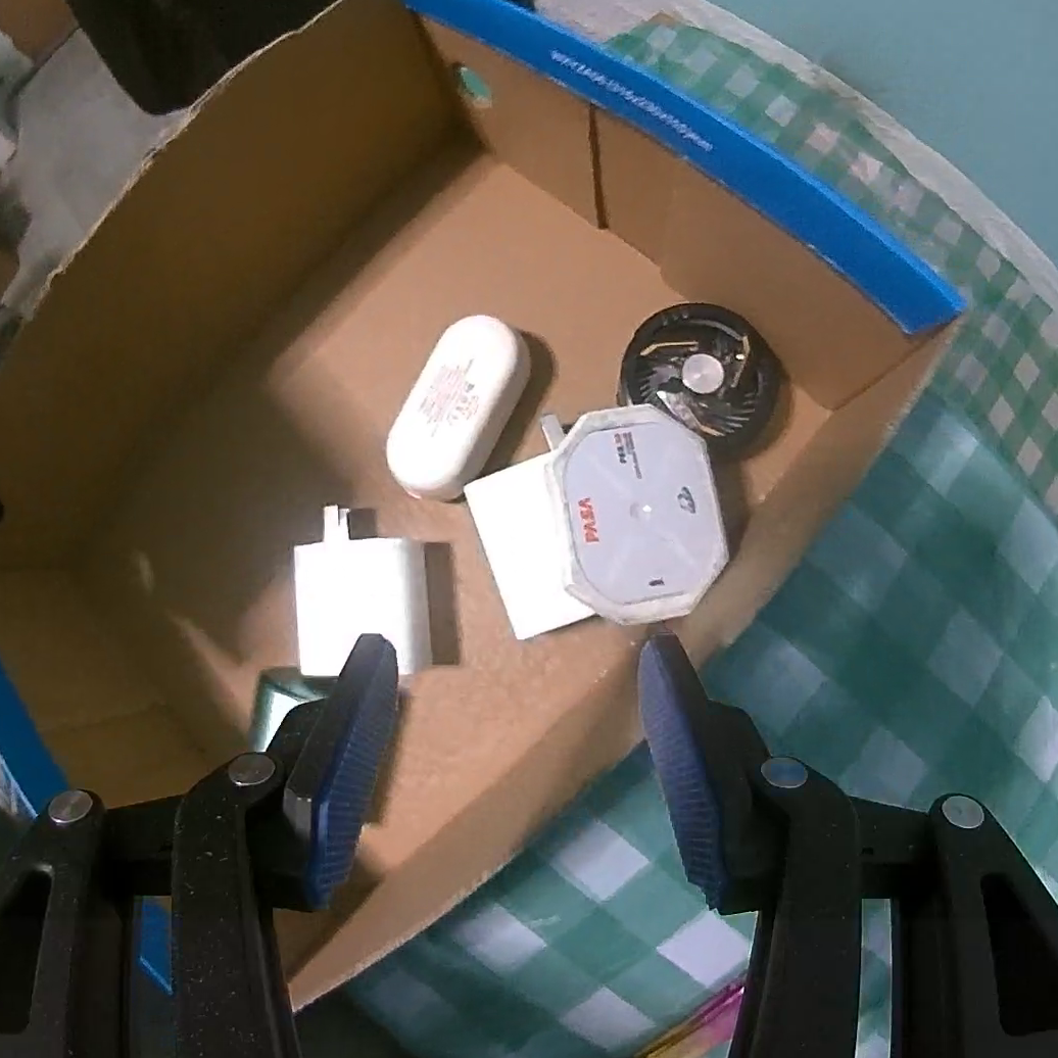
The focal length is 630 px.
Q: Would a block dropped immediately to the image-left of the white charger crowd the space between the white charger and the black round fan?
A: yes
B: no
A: B
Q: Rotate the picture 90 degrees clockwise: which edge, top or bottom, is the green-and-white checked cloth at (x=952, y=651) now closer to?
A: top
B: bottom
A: B
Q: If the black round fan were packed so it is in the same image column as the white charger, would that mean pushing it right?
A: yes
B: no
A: B
